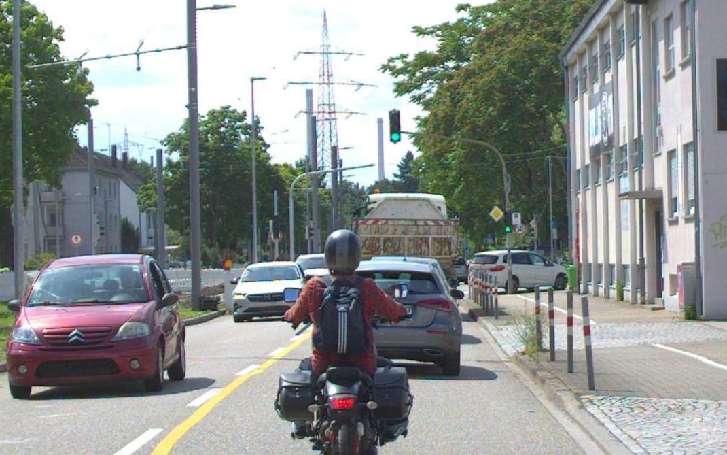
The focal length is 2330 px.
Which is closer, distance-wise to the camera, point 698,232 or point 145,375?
point 145,375

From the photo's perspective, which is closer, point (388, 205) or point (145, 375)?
point (145, 375)

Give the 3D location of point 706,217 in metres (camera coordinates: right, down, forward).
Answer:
(7.21, -0.22, 48.70)

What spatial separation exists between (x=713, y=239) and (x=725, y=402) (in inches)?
1028

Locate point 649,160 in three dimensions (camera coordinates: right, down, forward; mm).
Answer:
(7397, -1713, 59998)

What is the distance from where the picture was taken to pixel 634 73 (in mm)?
64310

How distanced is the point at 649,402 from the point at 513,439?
372 cm

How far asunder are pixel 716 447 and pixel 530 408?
5274mm

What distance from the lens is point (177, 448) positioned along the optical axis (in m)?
17.5

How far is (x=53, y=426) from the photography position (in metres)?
20.1

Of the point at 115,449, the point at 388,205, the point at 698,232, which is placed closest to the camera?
the point at 115,449

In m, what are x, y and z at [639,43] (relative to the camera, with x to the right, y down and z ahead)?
(7.61, -5.07, 64.30)

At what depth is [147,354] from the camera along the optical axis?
82.7 ft

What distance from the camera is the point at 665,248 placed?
55806mm

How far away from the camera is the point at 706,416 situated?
2032 centimetres

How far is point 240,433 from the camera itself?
19053 millimetres

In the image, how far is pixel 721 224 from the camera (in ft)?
151

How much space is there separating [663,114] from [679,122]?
50 centimetres

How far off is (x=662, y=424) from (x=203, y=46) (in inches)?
1899

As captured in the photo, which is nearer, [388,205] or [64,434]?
[64,434]

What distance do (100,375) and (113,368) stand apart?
43cm

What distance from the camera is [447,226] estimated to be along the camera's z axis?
182 ft

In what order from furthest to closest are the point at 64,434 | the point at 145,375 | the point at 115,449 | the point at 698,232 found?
the point at 698,232 → the point at 145,375 → the point at 64,434 → the point at 115,449
